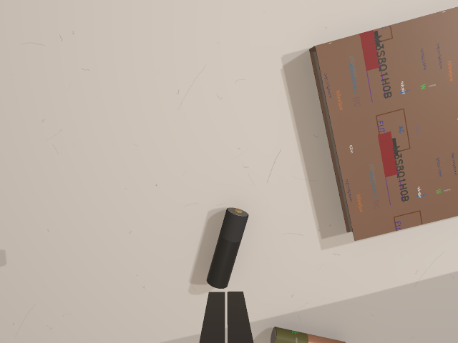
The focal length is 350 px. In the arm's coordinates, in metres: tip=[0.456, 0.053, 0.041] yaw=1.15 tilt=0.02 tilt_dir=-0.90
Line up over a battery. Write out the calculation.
Battery: at (227, 247)
Where the gripper would land: (227, 197)
Error right in the image ≈ -0.001 m
Error up in the image ≈ -0.028 m
Image right, in the arm's axes = (cos(yaw), sin(yaw)) = (cos(1.15), sin(1.15)) = (0.408, 0.913)
Image up, in the arm's axes = (-sin(yaw), cos(yaw)) = (-0.913, 0.408)
Move = error right × image right + error up × image up = -0.001 × (0.408, 0.913) + (-0.028) × (-0.913, 0.408) = (0.025, -0.012) m
New position = tip + move = (0.456, 0.053) + (0.025, -0.012) = (0.481, 0.041) m
Length of the move = √(0.025² + (-0.012)²) = 0.028 m
Lined up already (within 0.02 m)? 0.028 ≥ 0.02, so no
